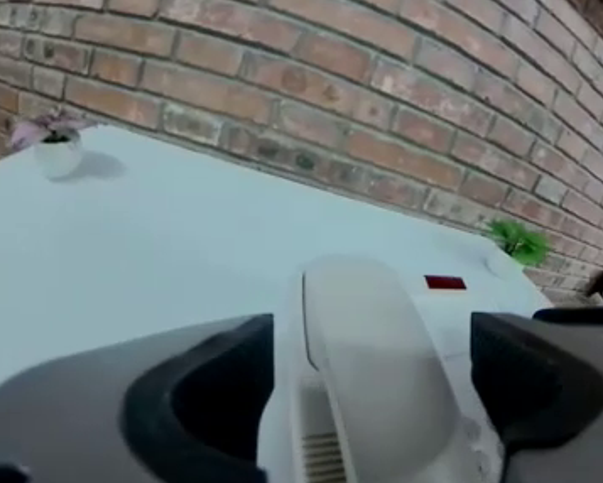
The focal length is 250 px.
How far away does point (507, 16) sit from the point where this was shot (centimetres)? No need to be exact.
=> 22
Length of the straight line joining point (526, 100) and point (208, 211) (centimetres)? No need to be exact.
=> 54
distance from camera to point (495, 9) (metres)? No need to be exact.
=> 0.22
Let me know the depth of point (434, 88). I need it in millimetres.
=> 312
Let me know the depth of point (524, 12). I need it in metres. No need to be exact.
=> 0.21
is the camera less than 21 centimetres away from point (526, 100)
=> nope
